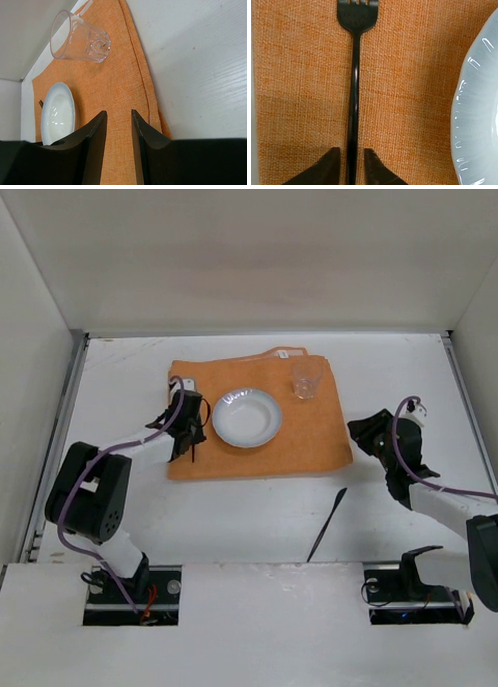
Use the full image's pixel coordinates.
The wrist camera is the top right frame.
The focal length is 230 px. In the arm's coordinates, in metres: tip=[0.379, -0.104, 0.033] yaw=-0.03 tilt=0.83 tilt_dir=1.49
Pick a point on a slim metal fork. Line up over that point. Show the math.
Slim metal fork: at (353, 100)
Spot straight below the gripper: (355, 150)
Gap right in the picture ~ 0.000 m
Gap up in the picture ~ 0.034 m
Picture right, in the arm's axes = (cos(yaw), sin(yaw)) = (cos(-0.03), sin(-0.03)) = (1.000, -0.030)
Picture up, in the arm's axes = (-sin(yaw), cos(yaw)) = (0.030, 1.000)
Move = gap right * picture right + gap up * picture up = 0.000 * (1.000, -0.030) + 0.034 * (0.030, 1.000) = (0.001, 0.034) m
Goal = tip + move = (0.379, -0.104) + (0.001, 0.034) = (0.380, -0.070) m
Length of the move = sqrt(0.001**2 + 0.034**2) = 0.034 m
Lined up already (within 0.02 m)? 0.034 >= 0.02, so no
